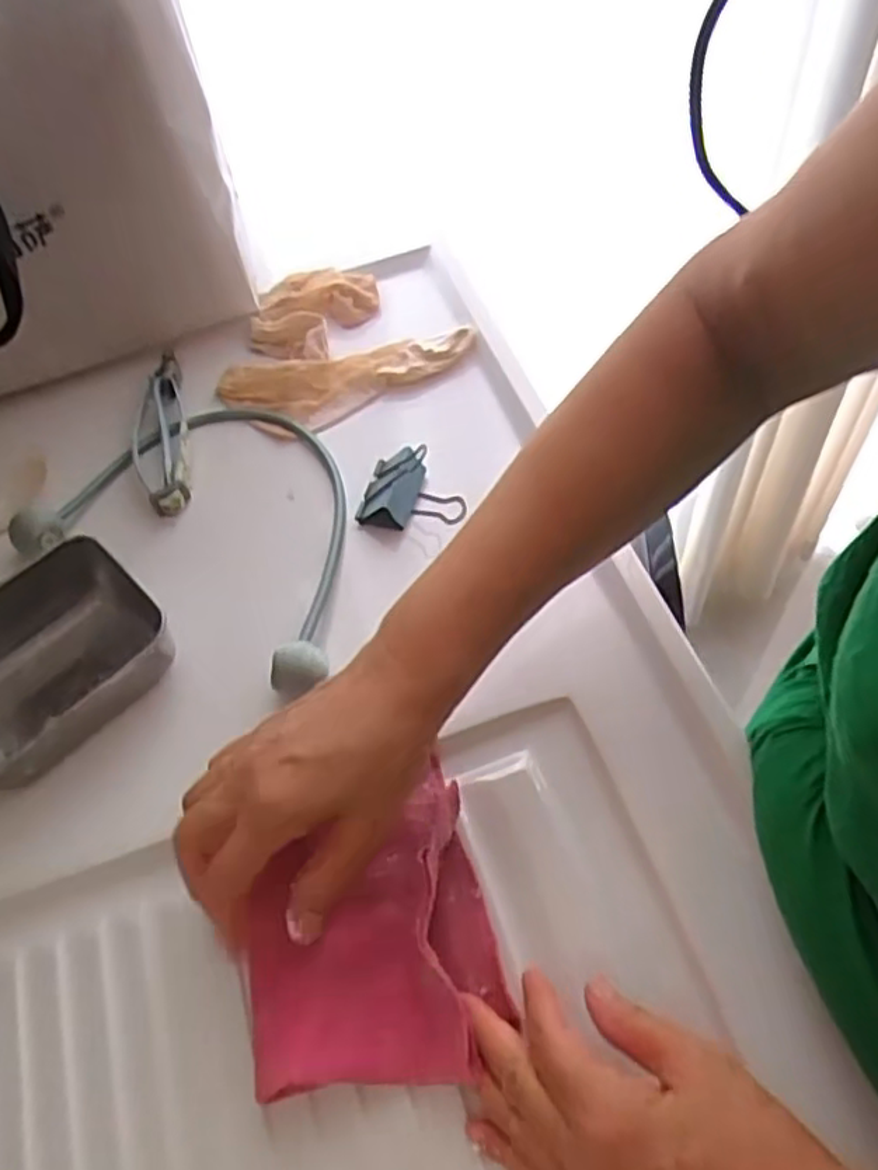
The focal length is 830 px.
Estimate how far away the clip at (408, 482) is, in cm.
53.3
